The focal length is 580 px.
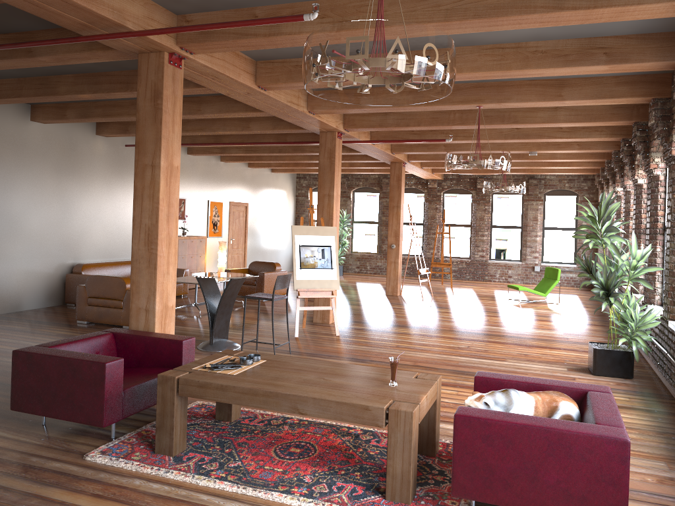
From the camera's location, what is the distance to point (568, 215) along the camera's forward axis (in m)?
16.9

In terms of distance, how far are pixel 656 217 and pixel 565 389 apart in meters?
4.88

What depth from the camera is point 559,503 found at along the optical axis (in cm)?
296

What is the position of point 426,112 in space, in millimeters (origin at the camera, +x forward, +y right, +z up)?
(8815, 1338, 1707)

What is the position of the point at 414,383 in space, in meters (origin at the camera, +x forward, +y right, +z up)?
(3.90, 0.51, -1.05)

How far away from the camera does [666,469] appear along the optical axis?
4.00 meters

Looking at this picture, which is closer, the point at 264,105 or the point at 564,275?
the point at 264,105

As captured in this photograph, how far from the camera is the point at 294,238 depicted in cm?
849

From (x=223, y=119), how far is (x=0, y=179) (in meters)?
3.60

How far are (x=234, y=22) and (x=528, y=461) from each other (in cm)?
344

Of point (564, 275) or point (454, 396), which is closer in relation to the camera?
point (454, 396)

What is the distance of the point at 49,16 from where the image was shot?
14.3 ft

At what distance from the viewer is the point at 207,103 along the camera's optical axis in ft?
27.7

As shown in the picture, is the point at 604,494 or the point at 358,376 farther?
the point at 358,376

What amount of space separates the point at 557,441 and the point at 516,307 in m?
9.64

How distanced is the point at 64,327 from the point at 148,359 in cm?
411

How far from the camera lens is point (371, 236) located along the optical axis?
62.0 ft

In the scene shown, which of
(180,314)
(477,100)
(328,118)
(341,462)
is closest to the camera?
(341,462)

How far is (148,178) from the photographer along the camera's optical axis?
523 centimetres

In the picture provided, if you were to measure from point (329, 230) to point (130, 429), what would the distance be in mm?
4775

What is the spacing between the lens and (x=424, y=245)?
1820cm

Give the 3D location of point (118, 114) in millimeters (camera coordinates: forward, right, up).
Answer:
(8975, -3359, 1708)

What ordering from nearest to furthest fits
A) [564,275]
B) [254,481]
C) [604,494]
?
1. [604,494]
2. [254,481]
3. [564,275]
